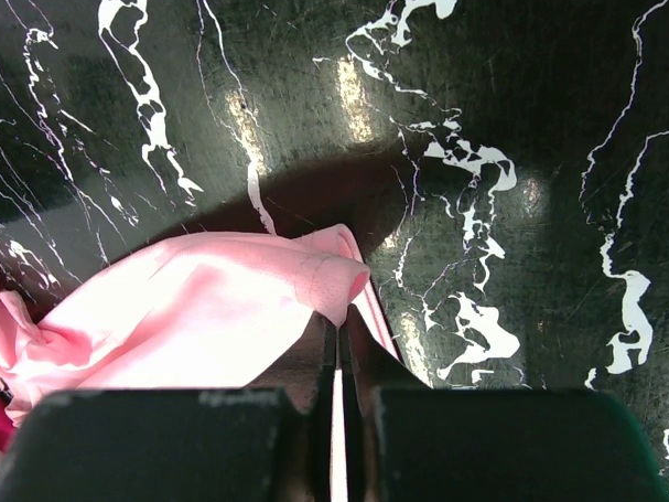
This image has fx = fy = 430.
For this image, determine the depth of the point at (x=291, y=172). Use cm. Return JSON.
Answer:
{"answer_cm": 17.3}
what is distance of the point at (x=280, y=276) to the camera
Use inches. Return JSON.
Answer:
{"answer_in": 6.3}
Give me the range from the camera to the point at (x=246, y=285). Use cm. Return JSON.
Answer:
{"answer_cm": 19.3}
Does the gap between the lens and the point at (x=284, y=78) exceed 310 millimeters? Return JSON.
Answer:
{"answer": false}
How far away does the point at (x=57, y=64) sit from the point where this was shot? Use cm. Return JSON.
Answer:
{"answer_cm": 18.7}
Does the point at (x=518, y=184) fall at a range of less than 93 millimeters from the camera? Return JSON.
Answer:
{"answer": false}
